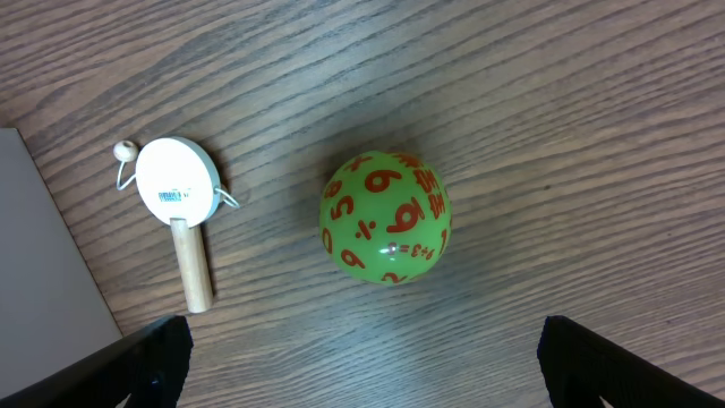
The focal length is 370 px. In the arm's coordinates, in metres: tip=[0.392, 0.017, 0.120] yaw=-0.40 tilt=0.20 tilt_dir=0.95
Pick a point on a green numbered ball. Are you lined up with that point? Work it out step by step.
Green numbered ball: pixel (386, 203)
Where the gripper would land: (353, 249)
Offset right in the image ≈ 0.014 m
Offset up in the image ≈ 0.020 m
Image right, in the arm's axes = (cos(yaw), sin(yaw)) = (cos(-0.40), sin(-0.40)) = (0.921, -0.389)
Image up, in the arm's axes = (-sin(yaw), cos(yaw)) = (0.389, 0.921)
Move = offset right · image right + offset up · image up = 0.014 · (0.921, -0.389) + 0.020 · (0.389, 0.921) = (0.021, 0.013) m
New position = tip + move = (0.392, 0.017) + (0.021, 0.013) = (0.413, 0.030) m
Length of the move = √(0.021² + 0.013²) = 0.025 m
Lined up (within 0.02 m)? 0.025 ≥ 0.02, so no
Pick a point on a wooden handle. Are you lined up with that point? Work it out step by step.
Wooden handle: pixel (187, 236)
Where the gripper would land: (353, 249)
Offset right in the image ≈ -0.092 m
Offset up in the image ≈ -0.012 m, after correcting for the viewing angle (in raw pixels, the point is above the landing spot)
Image right, in the arm's axes = (cos(yaw), sin(yaw)) = (cos(-0.40), sin(-0.40)) = (0.921, -0.389)
Image up, in the arm's axes = (-sin(yaw), cos(yaw)) = (0.389, 0.921)
Move = offset right · image right + offset up · image up = -0.092 · (0.921, -0.389) + (-0.012) · (0.389, 0.921) = (-0.089, 0.025) m
New position = tip + move = (0.392, 0.017) + (-0.089, 0.025) = (0.303, 0.042) m
Length of the move = √((-0.089)² + 0.025²) = 0.092 m
Lined up (within 0.02 m)? 0.092 ≥ 0.02, so no
